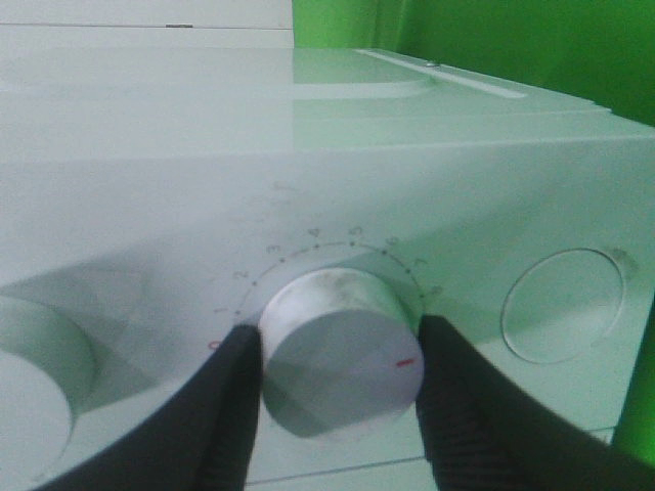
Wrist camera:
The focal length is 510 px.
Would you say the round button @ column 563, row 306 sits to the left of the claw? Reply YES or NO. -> NO.
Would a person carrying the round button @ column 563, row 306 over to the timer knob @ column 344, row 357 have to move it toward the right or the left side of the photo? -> left
